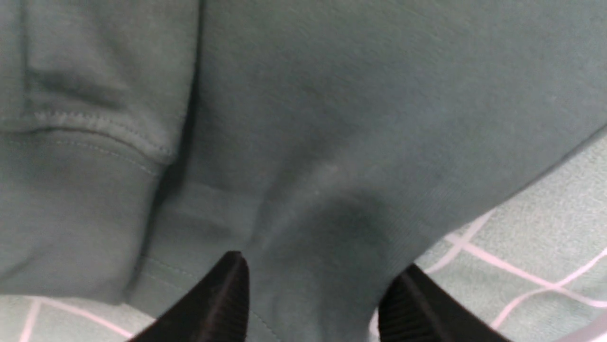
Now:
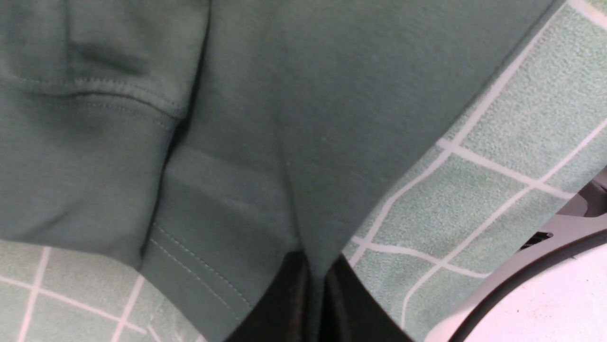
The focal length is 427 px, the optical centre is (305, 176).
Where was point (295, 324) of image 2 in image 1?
on the gripper
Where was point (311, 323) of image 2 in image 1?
on the gripper
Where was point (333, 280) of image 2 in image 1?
on the gripper
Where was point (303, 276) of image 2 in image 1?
on the gripper
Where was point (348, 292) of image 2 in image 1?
on the gripper
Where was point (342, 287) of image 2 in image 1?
on the gripper
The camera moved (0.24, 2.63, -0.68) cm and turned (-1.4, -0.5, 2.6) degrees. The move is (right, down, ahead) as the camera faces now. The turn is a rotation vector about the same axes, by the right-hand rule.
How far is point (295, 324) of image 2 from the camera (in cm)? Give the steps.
Same point in image 1: it moves with the camera, so can't triangulate
Depth by eye ≈ 7.9 cm
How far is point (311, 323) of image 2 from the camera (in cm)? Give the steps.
Same point in image 1: it moves with the camera, so can't triangulate
Depth by eye ≈ 10.2 cm
